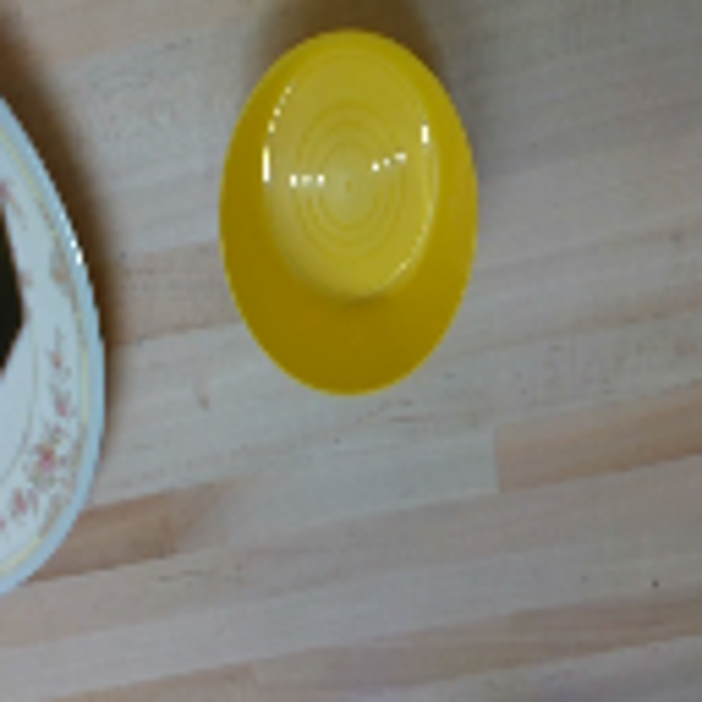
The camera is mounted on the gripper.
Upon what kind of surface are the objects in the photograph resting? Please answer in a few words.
A light wooden surface

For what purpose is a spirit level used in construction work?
A spirit level is used to check whether a surface is truly horizontal or vertical.

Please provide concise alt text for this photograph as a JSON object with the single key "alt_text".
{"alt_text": "A glossy yellow bowl with part of a floral-patterned dish at the left edge"}

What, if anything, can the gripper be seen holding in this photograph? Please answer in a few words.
Nothing visible

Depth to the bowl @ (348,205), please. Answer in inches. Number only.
13.9

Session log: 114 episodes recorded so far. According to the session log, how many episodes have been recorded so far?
According to the log, 114 episodes have been recorded so far.

